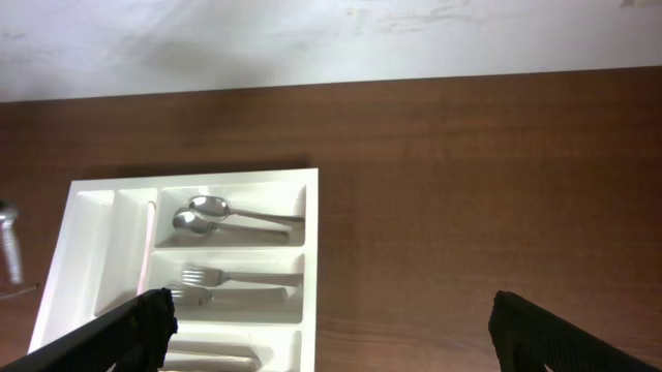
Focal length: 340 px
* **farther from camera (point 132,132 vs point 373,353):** Point 132,132.
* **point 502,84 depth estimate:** 21.5 inches.
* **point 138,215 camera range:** 22.6 inches.
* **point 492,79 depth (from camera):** 21.8 inches.
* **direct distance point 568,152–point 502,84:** 5.8 inches.
